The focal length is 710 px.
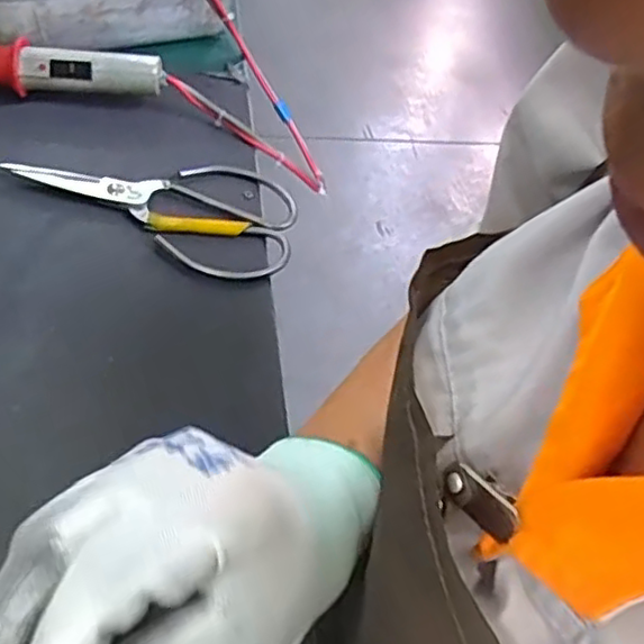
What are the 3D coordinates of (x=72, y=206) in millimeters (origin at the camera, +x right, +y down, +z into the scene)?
(-167, -78, 457)

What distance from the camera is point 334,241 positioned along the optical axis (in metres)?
1.50

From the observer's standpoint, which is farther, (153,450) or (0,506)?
(0,506)

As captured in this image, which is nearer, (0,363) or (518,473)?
(518,473)

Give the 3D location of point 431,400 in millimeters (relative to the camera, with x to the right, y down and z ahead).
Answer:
(36, 26, 252)

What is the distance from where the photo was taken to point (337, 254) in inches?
57.91

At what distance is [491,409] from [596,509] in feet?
0.21

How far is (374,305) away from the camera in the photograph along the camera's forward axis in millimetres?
1433

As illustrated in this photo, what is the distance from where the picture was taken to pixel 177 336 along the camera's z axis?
0.42 m

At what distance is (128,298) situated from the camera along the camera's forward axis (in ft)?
1.41

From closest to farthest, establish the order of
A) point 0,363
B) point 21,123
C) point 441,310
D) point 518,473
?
point 518,473 < point 441,310 < point 0,363 < point 21,123

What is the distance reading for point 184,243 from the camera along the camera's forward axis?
1.543 feet

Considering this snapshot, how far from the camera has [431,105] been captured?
1.85 m

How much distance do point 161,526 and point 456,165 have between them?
1609mm

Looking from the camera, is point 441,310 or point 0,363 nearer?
point 441,310

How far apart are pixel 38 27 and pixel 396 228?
3.616 ft

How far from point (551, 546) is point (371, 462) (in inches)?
4.89

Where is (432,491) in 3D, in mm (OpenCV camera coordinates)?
(30, 47, 213)

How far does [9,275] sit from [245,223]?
15.7 centimetres

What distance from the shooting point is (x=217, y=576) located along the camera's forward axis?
215mm

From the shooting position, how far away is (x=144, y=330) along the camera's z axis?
1.378 feet

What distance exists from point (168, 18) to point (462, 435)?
1.564ft

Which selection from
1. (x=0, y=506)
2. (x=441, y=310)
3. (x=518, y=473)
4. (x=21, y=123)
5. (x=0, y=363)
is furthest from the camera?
(x=21, y=123)
